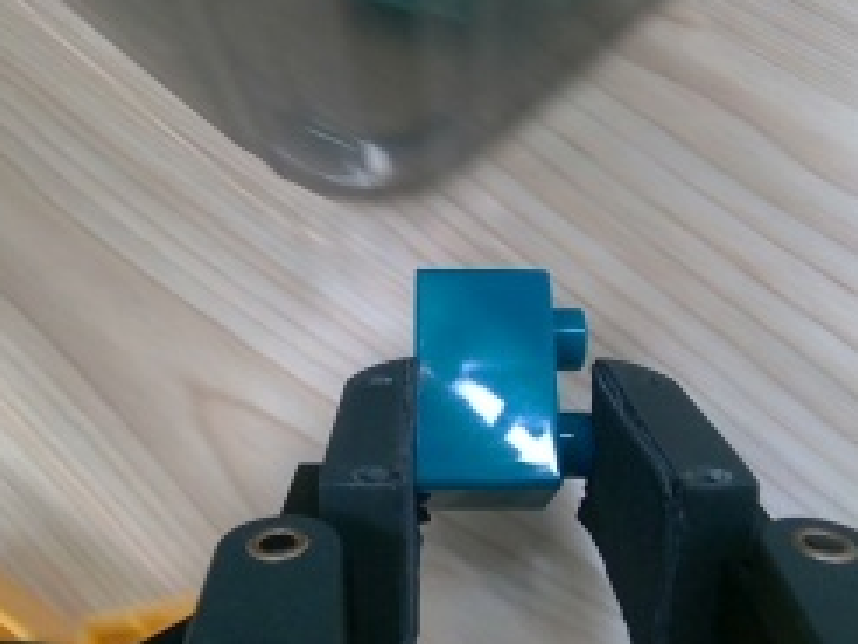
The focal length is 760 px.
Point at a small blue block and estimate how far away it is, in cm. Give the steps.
Pixel: (499, 341)
Edge pixels: (500, 271), (500, 505)
Apparent span = 505 - 271 = 234 px
Real span ≈ 2.9 cm
Distance = focal length × real span / apparent span = 760 × 2.9 / 234 = 9.4 cm
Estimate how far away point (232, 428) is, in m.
0.13
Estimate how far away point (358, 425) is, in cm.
8.2
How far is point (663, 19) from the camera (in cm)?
16.5
